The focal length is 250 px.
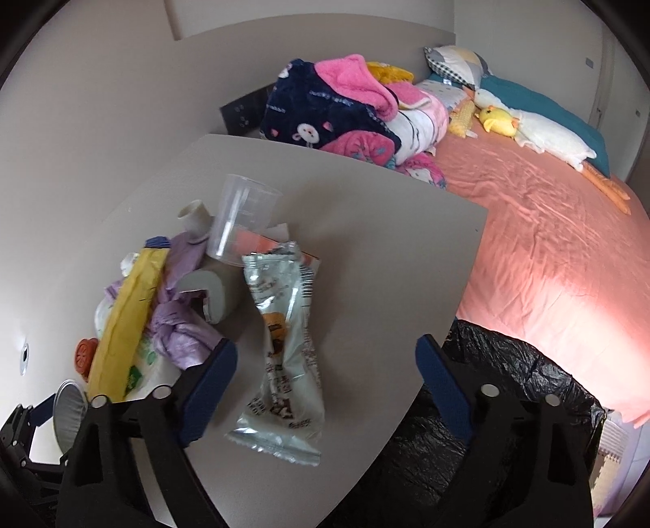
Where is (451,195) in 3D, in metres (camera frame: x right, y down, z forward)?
(0.131, -0.081, 0.226)

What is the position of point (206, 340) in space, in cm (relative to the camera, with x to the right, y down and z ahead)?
(-6.4, 3.6, 12.1)

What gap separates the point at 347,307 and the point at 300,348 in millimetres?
45

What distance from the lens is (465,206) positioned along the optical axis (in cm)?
21.6

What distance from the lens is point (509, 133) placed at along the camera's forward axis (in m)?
0.797

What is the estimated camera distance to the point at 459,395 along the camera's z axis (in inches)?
2.57

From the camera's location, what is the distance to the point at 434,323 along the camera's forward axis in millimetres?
160

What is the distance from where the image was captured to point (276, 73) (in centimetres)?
43.8

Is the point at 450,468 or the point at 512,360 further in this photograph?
the point at 450,468

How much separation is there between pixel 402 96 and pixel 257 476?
764 millimetres

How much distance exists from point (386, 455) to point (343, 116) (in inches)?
22.56

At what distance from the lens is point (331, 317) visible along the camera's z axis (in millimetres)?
171

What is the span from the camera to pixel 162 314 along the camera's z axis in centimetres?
12.8

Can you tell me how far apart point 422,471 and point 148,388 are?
1.338 feet

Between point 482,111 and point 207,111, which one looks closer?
point 207,111

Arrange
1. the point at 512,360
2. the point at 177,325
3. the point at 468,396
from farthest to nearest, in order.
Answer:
1. the point at 512,360
2. the point at 177,325
3. the point at 468,396

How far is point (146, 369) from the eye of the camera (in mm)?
127

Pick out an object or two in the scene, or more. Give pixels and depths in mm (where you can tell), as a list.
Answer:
- silver snack wrapper (284, 345): 147 mm
- small white cup (195, 215): 170 mm
- black-lined trash bin (430, 446): 310 mm
- salmon sheet (549, 244)
- clear plastic cup (240, 219)
